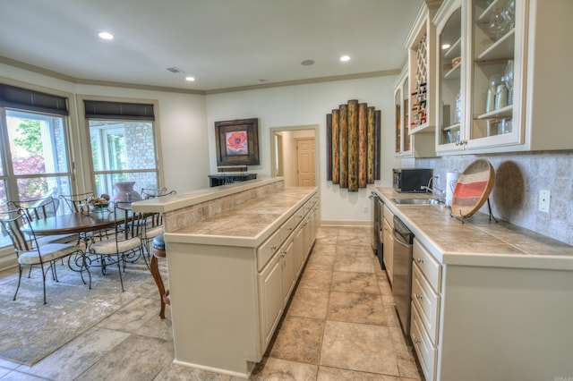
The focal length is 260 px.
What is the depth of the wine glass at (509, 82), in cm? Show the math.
Edges: (508, 59), (508, 105)
Real size ≈ 24.2 cm
Size in the image = 105 - 59 = 46 px
Distance from the camera = focal length · real size / size in the image = 260 · 24.2 / 46 = 136.8 cm
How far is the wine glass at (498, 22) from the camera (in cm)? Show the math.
Edges: (497, 9), (497, 39)
Real size ≈ 17.2 cm
Size in the image = 39 - 9 = 30 px
Distance from the camera = focal length · real size / size in the image = 260 · 17.2 / 30 = 149.1 cm
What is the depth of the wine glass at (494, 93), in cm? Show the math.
Edges: (497, 74), (489, 112)
Real size ≈ 23.3 cm
Size in the image = √((497 - 489)² + (112 - 74)²) = 39 px
Distance from the camera = focal length · real size / size in the image = 260 · 23.3 / 39 = 155.3 cm
